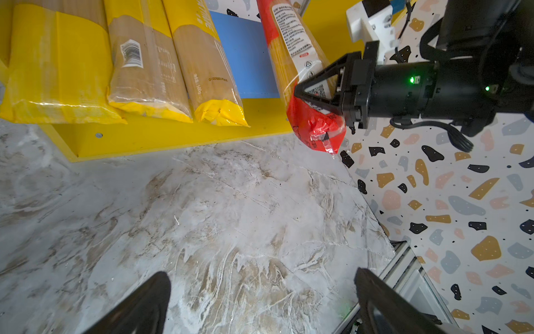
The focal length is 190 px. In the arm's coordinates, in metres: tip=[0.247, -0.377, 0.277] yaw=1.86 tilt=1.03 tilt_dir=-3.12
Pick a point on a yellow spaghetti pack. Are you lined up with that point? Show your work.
Yellow spaghetti pack: at (210, 84)
Spot straight below the gripper: (195, 288)
Offset right in the image ≈ -0.039 m, after correcting for the viewing angle (in raw pixels, the point is right of the landing spot)
Offset up in the image ≈ 0.218 m
Image right, in the arm's axes = (cos(yaw), sin(yaw)) = (cos(1.86), sin(1.86)) = (-0.285, 0.958)
Image up, in the arm's axes = (-sin(yaw), cos(yaw)) = (-0.958, -0.285)
Move = offset right · image right + offset up · image up = -0.039 · (-0.285, 0.958) + 0.218 · (-0.958, -0.285) = (-0.198, -0.099) m
Target = tip + move = (0.247, -0.377) + (-0.198, -0.099) = (0.049, -0.476) m
Length of the move = √((-0.198)² + (-0.099)²) = 0.221 m
Lined up (within 0.02 m)? 0.221 ≥ 0.02, so no
